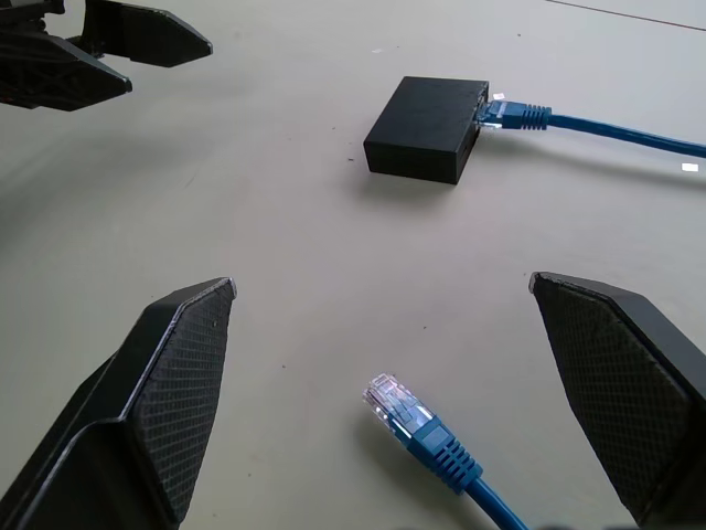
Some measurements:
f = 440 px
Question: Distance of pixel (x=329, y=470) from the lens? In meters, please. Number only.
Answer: 0.144

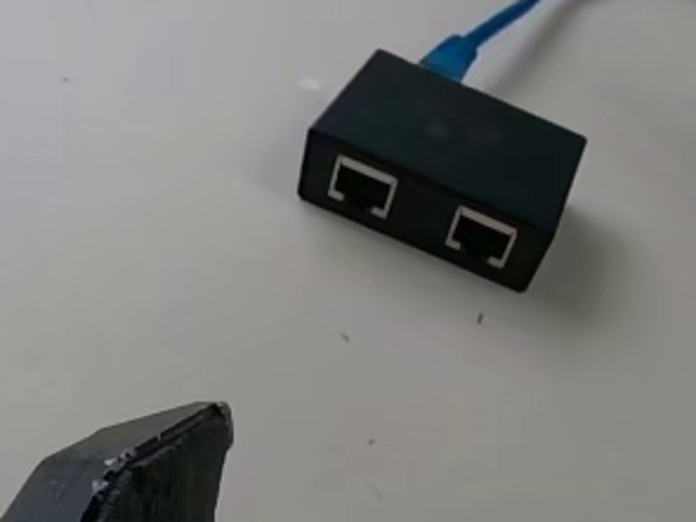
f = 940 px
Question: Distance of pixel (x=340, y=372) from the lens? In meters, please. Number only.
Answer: 0.187

